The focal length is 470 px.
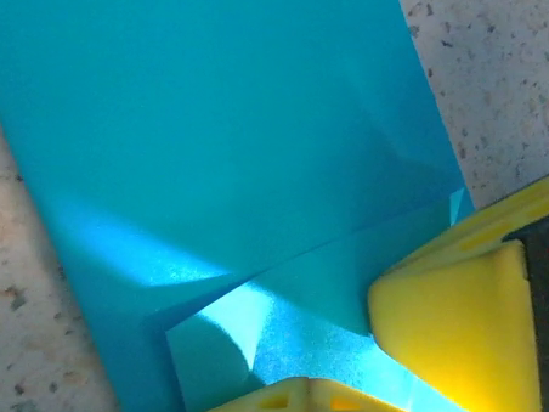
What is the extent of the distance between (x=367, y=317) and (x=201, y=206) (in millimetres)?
44

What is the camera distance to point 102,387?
3.14 inches

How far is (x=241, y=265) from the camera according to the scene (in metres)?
0.09

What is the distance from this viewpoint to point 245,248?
0.09 m

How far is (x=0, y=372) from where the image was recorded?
0.07m

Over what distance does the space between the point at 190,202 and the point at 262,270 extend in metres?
0.02

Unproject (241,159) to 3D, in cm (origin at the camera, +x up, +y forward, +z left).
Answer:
(0.9, 9.7, 0.7)

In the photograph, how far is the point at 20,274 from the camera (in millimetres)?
78

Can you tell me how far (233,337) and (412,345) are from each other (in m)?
0.04

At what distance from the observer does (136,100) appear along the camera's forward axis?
8.9 cm

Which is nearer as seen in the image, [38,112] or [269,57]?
[38,112]

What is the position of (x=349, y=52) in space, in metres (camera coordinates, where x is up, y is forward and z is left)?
(0.036, 0.113, -0.018)

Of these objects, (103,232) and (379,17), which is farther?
(379,17)

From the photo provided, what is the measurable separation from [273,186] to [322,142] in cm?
1.6

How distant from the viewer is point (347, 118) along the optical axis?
4.36 inches

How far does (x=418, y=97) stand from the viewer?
0.12 metres

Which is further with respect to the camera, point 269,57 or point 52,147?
point 269,57

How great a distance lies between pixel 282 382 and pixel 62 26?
74mm

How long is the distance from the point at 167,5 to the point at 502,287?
7.9 cm

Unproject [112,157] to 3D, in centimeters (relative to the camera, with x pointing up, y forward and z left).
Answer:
(0.9, 8.6, 2.9)

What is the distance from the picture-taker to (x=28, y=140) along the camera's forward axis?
0.08 m
